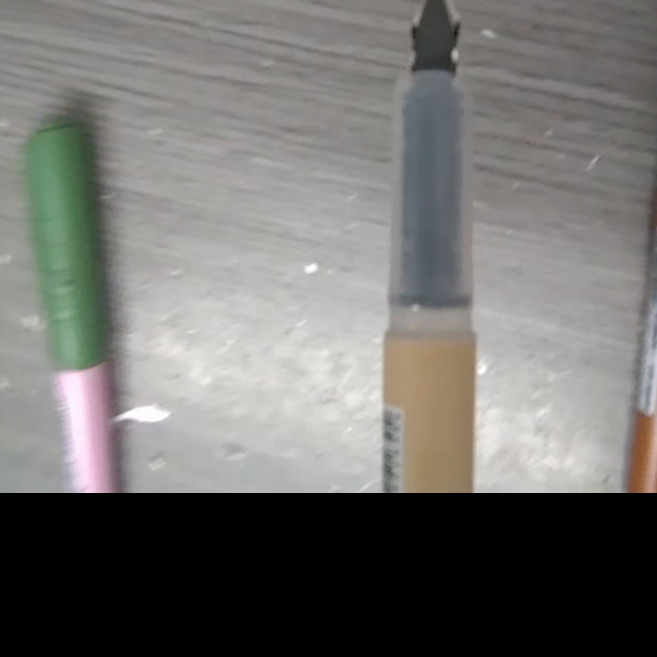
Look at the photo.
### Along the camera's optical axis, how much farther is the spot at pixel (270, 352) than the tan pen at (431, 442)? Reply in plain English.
Looks like 10.4 centimeters.

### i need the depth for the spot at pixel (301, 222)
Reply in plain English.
That's 17.0 centimeters.

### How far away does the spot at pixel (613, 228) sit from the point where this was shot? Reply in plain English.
Estimated at 15.1 centimeters.

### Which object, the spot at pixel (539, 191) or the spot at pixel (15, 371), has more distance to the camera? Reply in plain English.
The spot at pixel (15, 371) sits farther back.

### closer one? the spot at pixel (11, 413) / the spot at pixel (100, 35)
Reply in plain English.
That's the spot at pixel (100, 35).

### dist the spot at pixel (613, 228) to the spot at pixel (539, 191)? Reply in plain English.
About 2.0 centimeters apart.

